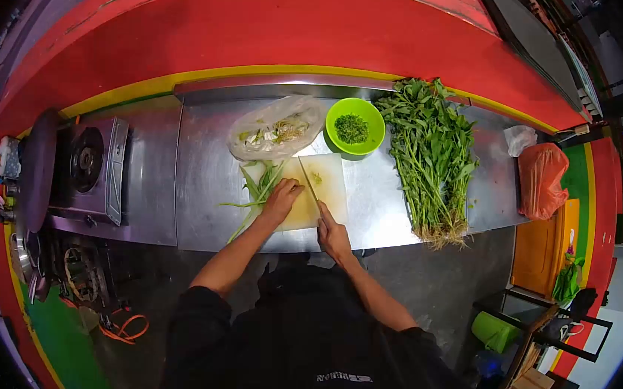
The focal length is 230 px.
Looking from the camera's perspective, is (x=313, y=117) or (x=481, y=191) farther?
(x=481, y=191)

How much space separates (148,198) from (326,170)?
586mm

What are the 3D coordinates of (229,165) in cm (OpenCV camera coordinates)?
(-24.0, -8.2, 63.6)

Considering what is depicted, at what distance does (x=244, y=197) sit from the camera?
630 mm

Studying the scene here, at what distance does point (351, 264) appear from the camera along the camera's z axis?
52.2cm

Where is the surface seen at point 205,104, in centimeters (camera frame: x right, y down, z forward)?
(-34.9, -29.4, 65.1)

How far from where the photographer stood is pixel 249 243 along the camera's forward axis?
47.5cm

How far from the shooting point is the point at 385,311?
41.8 centimetres

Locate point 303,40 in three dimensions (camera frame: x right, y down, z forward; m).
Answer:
(-0.025, -0.415, 0.513)

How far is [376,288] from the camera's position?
0.454 m

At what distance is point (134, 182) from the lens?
0.602m

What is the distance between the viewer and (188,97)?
2.093 ft

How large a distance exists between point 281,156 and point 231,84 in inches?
10.74

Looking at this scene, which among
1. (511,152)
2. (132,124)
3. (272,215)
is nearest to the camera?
(272,215)

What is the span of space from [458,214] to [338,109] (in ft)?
1.680

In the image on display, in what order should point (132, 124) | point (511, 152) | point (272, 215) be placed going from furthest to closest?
point (511, 152)
point (132, 124)
point (272, 215)

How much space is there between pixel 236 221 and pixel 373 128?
485 millimetres

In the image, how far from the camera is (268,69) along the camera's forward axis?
566mm

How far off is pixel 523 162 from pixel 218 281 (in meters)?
1.217

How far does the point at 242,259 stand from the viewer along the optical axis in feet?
1.458

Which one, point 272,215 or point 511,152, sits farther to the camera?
point 511,152

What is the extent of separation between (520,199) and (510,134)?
33.0 centimetres
